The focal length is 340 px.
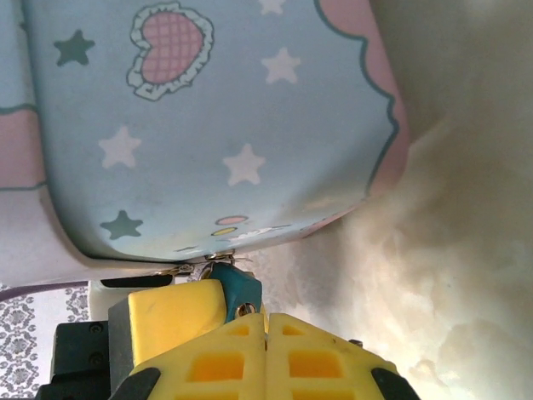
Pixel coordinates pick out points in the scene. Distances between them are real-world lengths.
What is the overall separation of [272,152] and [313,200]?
17mm

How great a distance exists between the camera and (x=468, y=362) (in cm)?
8.8

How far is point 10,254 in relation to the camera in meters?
0.062

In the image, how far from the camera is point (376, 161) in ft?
0.238

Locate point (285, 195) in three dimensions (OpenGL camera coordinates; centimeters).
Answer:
(0.4, 0.1, -7.2)

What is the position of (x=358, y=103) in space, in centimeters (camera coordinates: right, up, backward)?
(1.8, 1.9, -6.7)

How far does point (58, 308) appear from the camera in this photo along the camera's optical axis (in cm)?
73.7

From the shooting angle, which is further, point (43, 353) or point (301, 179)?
point (43, 353)

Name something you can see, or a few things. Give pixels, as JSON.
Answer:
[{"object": "small silvery stud", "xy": [245, 310]}]

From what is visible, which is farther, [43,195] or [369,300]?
[369,300]

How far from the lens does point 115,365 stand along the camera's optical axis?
0.419 ft

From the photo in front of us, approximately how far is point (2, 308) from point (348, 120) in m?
0.916

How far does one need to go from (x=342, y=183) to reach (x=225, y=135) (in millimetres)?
28

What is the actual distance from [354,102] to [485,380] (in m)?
0.077

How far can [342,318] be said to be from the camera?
168 millimetres

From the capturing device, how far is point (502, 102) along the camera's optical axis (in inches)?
2.59

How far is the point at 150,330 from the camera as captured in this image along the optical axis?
112mm

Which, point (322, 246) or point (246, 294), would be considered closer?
point (246, 294)
